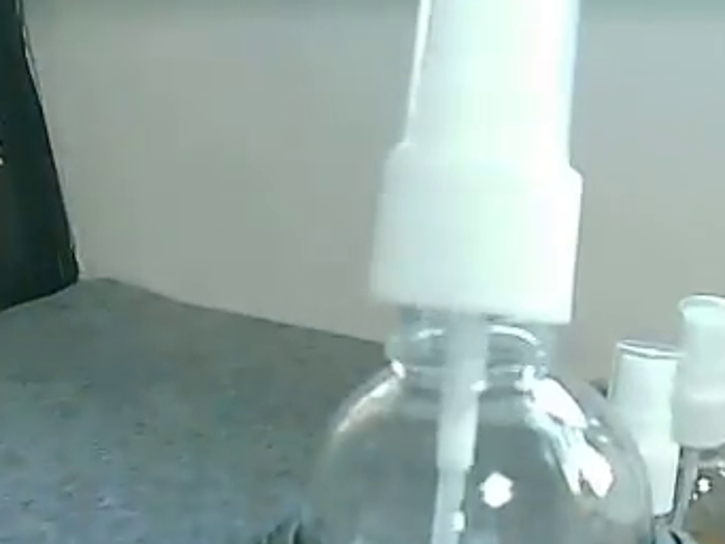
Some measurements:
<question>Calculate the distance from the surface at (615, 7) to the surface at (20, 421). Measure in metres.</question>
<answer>~0.386 m</answer>
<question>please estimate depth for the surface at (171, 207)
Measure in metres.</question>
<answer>~0.702 m</answer>
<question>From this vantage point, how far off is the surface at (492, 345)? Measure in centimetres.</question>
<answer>~10.5 cm</answer>
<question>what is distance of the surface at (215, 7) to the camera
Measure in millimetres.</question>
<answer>~622 mm</answer>
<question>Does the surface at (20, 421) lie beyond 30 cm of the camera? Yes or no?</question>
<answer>yes</answer>
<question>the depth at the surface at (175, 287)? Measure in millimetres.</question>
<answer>~725 mm</answer>
